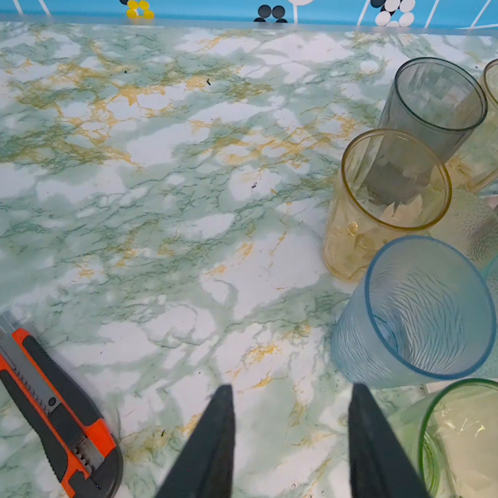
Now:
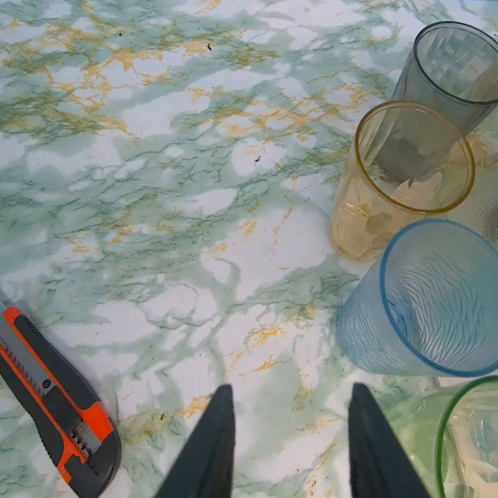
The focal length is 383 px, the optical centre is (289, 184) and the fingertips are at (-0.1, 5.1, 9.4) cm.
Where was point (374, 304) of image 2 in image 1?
[361, 315]
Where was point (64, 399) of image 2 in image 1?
[69, 416]
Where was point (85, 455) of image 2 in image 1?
[88, 470]
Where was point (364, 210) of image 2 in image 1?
[352, 230]
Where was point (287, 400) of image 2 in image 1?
[283, 416]
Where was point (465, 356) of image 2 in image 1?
[448, 364]
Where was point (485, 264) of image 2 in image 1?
[463, 276]
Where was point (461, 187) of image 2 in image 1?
[440, 206]
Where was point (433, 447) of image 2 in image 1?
[417, 448]
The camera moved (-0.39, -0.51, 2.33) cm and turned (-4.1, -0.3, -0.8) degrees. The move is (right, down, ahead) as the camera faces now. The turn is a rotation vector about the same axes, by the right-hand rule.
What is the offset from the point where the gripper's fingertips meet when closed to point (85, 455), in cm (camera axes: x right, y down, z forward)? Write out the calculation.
Same point in image 1: (88, 470)
Lens distortion: small
With the camera's turn undone = (88, 470) rotated by (4.1, 0.3, 0.8) degrees = (97, 426)
Shift in y = 426 - 455 = -29 px
Pixels from centre = 426 - 184 = 242 px
Depth = (focal length · move down - pixels from centre · move ahead) / shift = (383 · (-0.51) - 242 · 2.33) / (-29) = (-195.33 - 563.86) / (-29) = -759.19 / (-29) = 26.2 cm
Right of the camera ≈ -14.1 cm
Down from the camera ≈ 17.5 cm
Offset = (right, down, depth) - fingertips = (-14.1, 17.5, 26.2) - (-0.1, 5.1, 9.4) = (-14.0, 12.4, 16.8) cm
If I closed now, would that point be between the fingertips? no
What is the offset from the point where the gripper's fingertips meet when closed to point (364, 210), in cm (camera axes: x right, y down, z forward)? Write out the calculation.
Same point in image 1: (352, 230)
Lens distortion: small
With the camera's turn undone = (352, 230) rotated by (4.1, 0.3, 0.8) degrees = (353, 203)
Shift in x = 353 - 364 = -11 px
Pixels from centre = 353 - 289 = 64 px
Depth = (focal length · move right - pixels from centre · move ahead) / shift = (383 · (-0.39) - 64 · 2.33) / (-11) = (-149.37 - 149.12) / (-11) = -298.49 / (-11) = 27.1 cm
Right of the camera = (x - centre x) · depth / focal length = (364 - 289) · 27.1 / 383 = 5.3 cm
Down from the camera = (y - centre y) · depth / focal length = (210 - 184) · 27.1 / 383 = 1.8 cm
Offset = (right, down, depth) - fingertips = (5.3, 1.8, 27.1) - (-0.1, 5.1, 9.4) = (5.4, -3.3, 17.7) cm
If I closed now, would that point be between the fingertips? no
